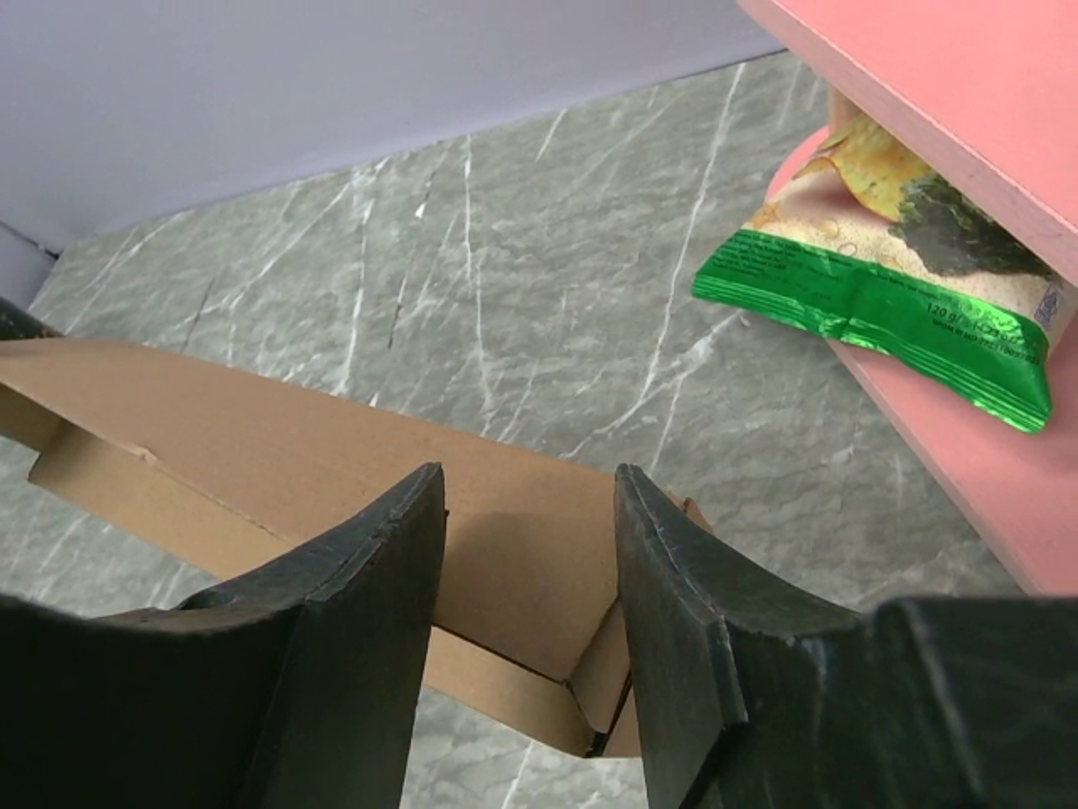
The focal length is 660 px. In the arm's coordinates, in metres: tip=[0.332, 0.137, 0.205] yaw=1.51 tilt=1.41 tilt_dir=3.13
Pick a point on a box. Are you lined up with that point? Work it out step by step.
Box: pixel (223, 464)
Where the gripper would land if lowered vertically: (547, 502)
Error right in the picture ≈ -0.091 m
Error up in the picture ≈ 0.017 m
Picture right, in the arm's axes = (cos(yaw), sin(yaw)) = (cos(1.51), sin(1.51)) = (0.061, 0.998)
Picture up, in the arm's axes = (-sin(yaw), cos(yaw)) = (-0.998, 0.061)
Move = error right * picture right + error up * picture up = -0.091 * (0.061, 0.998) + 0.017 * (-0.998, 0.061) = (-0.023, -0.090) m
New position = tip + move = (0.332, 0.137) + (-0.023, -0.090) = (0.309, 0.047) m
Distance to move = sqrt((-0.023)^2 + (-0.090)^2) = 0.093 m
Lined up (within 0.02 m)? 0.093 >= 0.02, so no
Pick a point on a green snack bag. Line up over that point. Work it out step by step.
Green snack bag: pixel (869, 257)
Where the gripper would land if lowered vertically: (547, 502)
Error right in the picture ≈ 0.107 m
Error up in the picture ≈ 0.140 m
Picture right, in the arm's axes = (cos(yaw), sin(yaw)) = (cos(1.51), sin(1.51)) = (0.061, 0.998)
Picture up, in the arm's axes = (-sin(yaw), cos(yaw)) = (-0.998, 0.061)
Move = error right * picture right + error up * picture up = 0.107 * (0.061, 0.998) + 0.140 * (-0.998, 0.061) = (-0.133, 0.115) m
New position = tip + move = (0.332, 0.137) + (-0.133, 0.115) = (0.199, 0.252) m
Distance to move = sqrt((-0.133)^2 + 0.115^2) = 0.176 m
Already lined up (within 0.02 m)? 0.176 >= 0.02, so no
